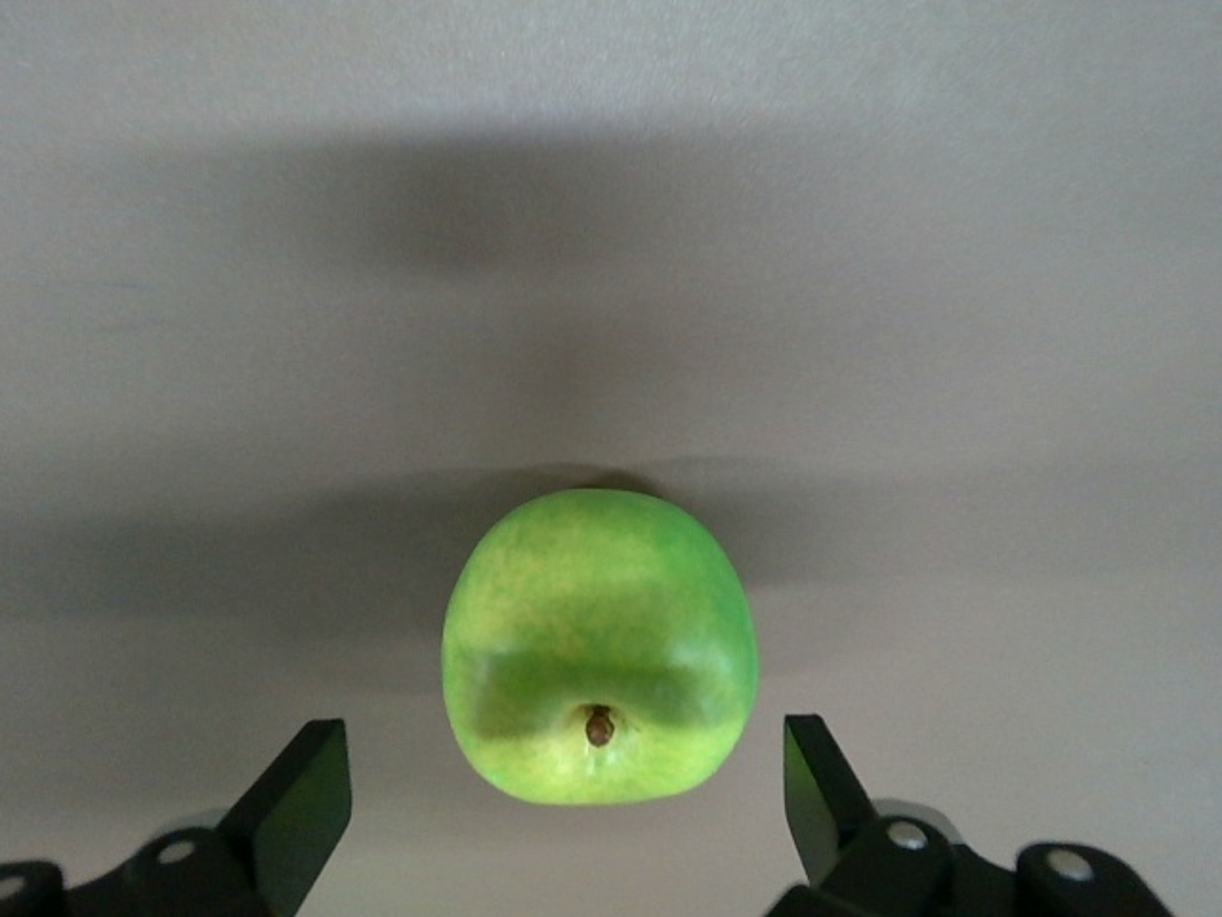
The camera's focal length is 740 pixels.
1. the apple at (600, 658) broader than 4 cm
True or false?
True.
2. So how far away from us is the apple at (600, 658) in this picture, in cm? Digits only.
16.7
